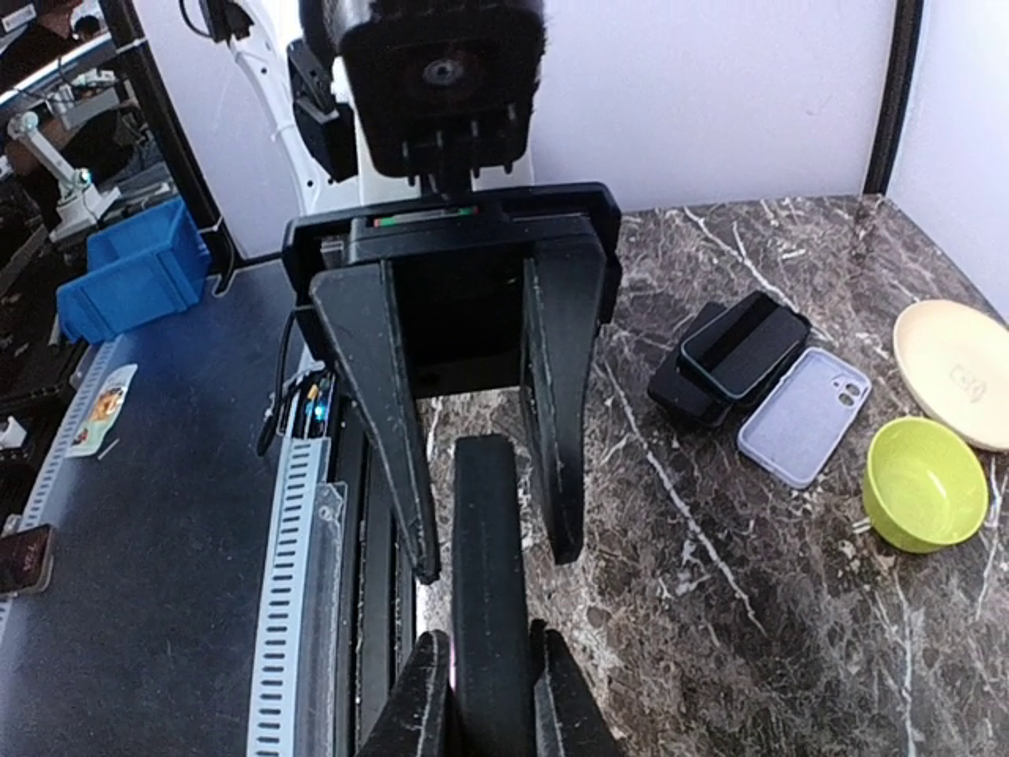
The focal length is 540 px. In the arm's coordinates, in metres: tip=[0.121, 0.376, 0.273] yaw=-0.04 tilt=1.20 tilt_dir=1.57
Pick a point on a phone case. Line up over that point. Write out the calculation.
Phone case: pixel (800, 425)
Going straight down, the gripper lands at: (491, 654)
Gap right in the image ≈ 0.236 m
Gap up in the image ≈ 0.227 m
Image right, in the arm's axes = (cos(yaw), sin(yaw)) = (cos(-0.04), sin(-0.04)) = (0.999, -0.040)
Image up, in the arm's axes = (-sin(yaw), cos(yaw)) = (0.040, 0.999)
Move = gap right · image right + gap up · image up = 0.236 · (0.999, -0.040) + 0.227 · (0.040, 0.999) = (0.245, 0.217) m
Goal = tip + move = (0.121, 0.376) + (0.245, 0.217) = (0.366, 0.593) m
Length of the move = √(0.245² + 0.217²) = 0.327 m
Lined up already (within 0.02 m)? 0.327 ≥ 0.02, so no
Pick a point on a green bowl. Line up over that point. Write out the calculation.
Green bowl: pixel (926, 488)
Going straight down, the gripper lands at: (491, 654)
Gap right in the image ≈ 0.329 m
Gap up in the image ≈ 0.138 m
Image right, in the arm's axes = (cos(yaw), sin(yaw)) = (cos(-0.04), sin(-0.04)) = (0.999, -0.040)
Image up, in the arm's axes = (-sin(yaw), cos(yaw)) = (0.040, 0.999)
Move = gap right · image right + gap up · image up = 0.329 · (0.999, -0.040) + 0.138 · (0.040, 0.999) = (0.334, 0.125) m
Goal = tip + move = (0.121, 0.376) + (0.334, 0.125) = (0.455, 0.501) m
Length of the move = √(0.334² + 0.125²) = 0.357 m
Lined up already (within 0.02 m)? 0.357 ≥ 0.02, so no
